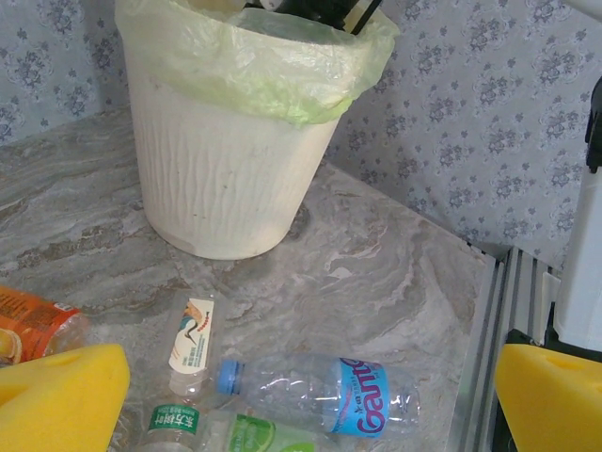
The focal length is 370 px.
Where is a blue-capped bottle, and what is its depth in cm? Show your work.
Pixel: (310, 391)
Edge pixels: (218, 376), (418, 408)
Apparent size = sqrt((418 - 218)^2 + (408 - 376)^2) = 203 px
Actual size: about 19.5 cm
Distance = focal length * actual size / apparent size = 370 * 19.5 / 203 = 35.5 cm
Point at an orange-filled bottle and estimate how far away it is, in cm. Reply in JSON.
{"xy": [39, 327], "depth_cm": 31.1}
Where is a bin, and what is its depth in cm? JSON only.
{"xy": [237, 107], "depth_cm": 31.1}
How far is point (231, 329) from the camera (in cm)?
42.9
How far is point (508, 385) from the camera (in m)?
0.088
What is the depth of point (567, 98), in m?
0.551
